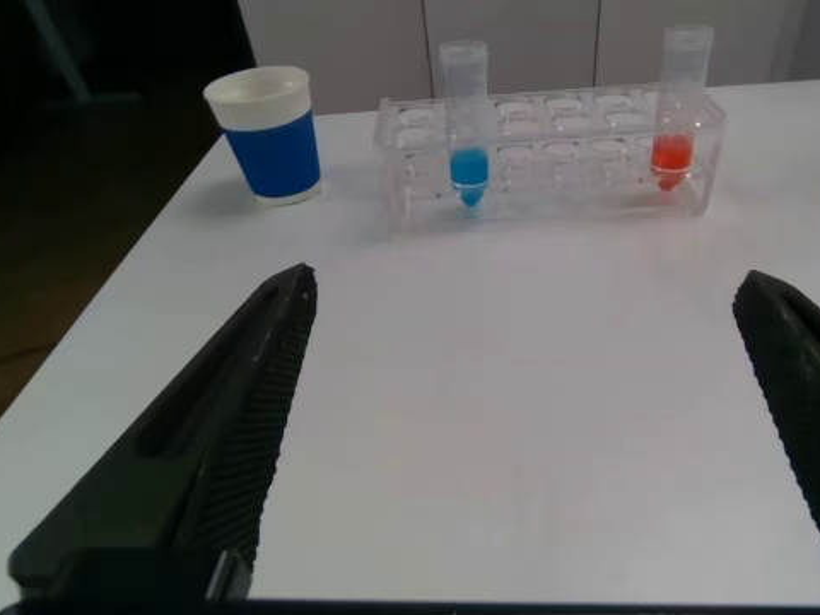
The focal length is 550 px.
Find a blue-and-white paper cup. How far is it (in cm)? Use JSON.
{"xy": [262, 101], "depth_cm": 39.3}
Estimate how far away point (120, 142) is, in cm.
259.1
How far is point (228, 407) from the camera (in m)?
0.08
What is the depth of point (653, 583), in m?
0.21
